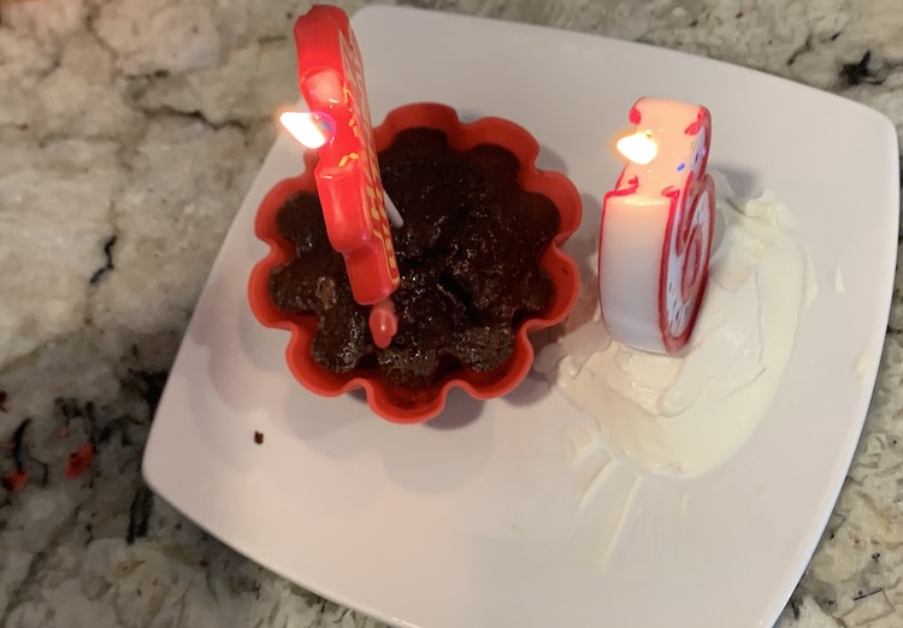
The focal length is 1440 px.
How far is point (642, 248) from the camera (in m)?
0.283
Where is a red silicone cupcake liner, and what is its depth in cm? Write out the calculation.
Location: (462, 378)
Opposite edges: (291, 373), (559, 173)
Span in pixels = √((559 − 291)² + (373 − 173)²) = 334 px
Real span ≈ 7.6 cm
Depth = focal length × real span ÷ span in pixels = 1440 × 7.6 ÷ 334 = 32.8 cm
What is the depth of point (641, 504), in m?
0.318
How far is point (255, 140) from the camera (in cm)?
38.8
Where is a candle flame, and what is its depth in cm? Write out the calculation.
Location: (307, 128)
Opposite edges: (279, 117), (331, 136)
Span in pixels = √((331 − 279)² + (136 − 117)²) = 55 px
Real span ≈ 1.0 cm
Depth = focal length × real span ÷ span in pixels = 1440 × 1.0 ÷ 55 = 26.2 cm
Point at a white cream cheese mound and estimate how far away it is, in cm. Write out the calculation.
Location: (712, 361)
Opposite edges: (606, 440), (801, 248)
Span in pixels = √((801 − 606)² + (440 − 248)²) = 274 px
Real span ≈ 6.2 cm
Depth = focal length × real span ÷ span in pixels = 1440 × 6.2 ÷ 274 = 32.6 cm
